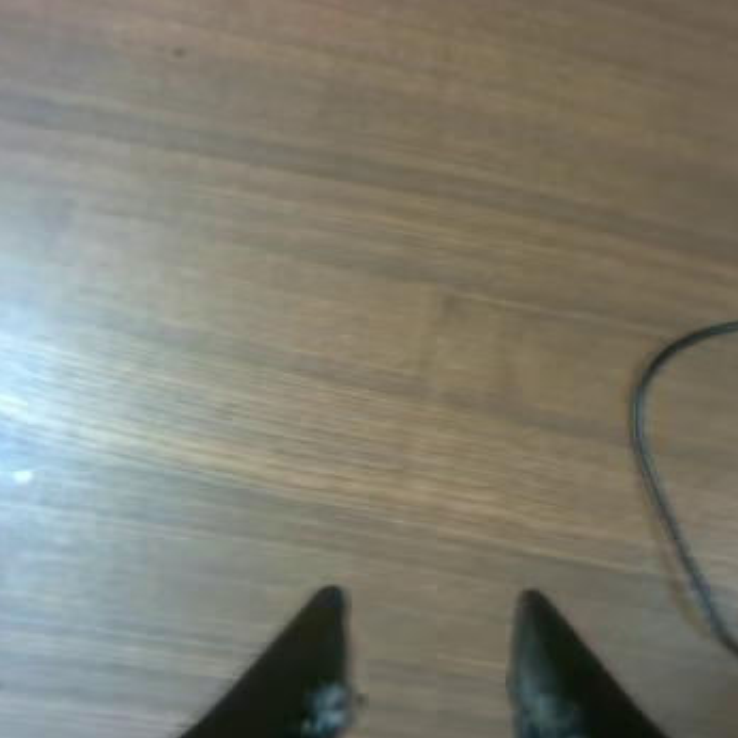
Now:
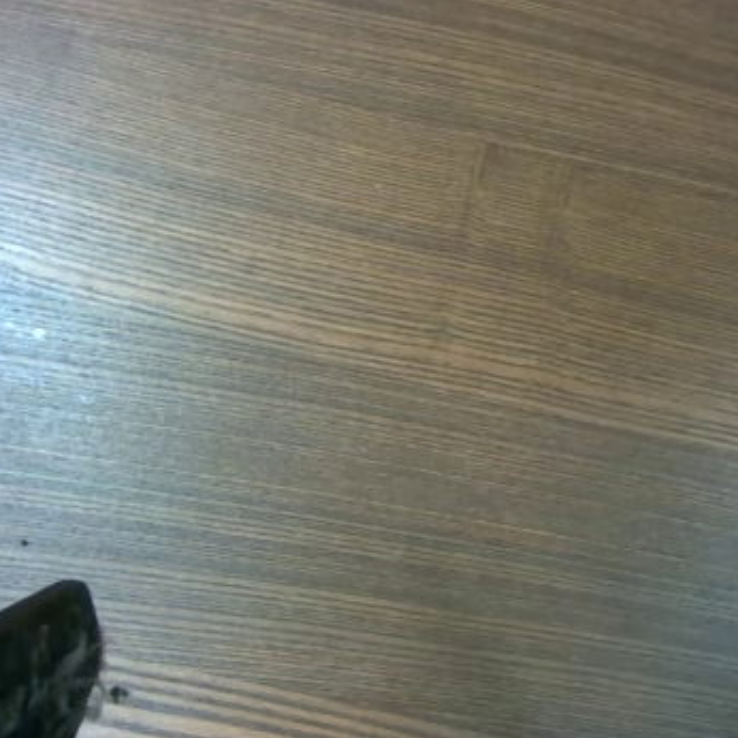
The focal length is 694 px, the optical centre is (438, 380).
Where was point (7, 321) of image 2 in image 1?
out of view
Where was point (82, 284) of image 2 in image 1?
[65, 431]
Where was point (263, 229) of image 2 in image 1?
[238, 377]
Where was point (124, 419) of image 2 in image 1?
[100, 559]
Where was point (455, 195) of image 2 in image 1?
[416, 343]
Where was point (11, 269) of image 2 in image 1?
[0, 417]
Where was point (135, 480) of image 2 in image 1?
[106, 621]
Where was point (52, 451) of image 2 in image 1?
[27, 592]
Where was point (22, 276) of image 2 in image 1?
[9, 423]
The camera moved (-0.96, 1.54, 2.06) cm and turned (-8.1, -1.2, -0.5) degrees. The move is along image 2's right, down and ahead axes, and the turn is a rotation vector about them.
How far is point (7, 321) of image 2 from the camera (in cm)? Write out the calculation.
In image 1: out of view, so can't triangulate
Depth by eye ≈ 24.6 cm
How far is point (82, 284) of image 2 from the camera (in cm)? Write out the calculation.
In image 1: (65, 431)
Lens distortion: small
With the camera's turn undone = (65, 431) rotated by (8.1, 1.2, 0.5) degrees = (84, 330)
Disparity in y = 330 - 284 = 46 px
Pixels from centre = 330 - 380 = -50 px
Depth = (focal length * move down - pixels from centre * move ahead) / disparity = (694 * 1.54 - (-50) * 2.06) / 46 = (1068.76 - (-103)) / 46 = 1171.76 / 46 = 25.5 cm
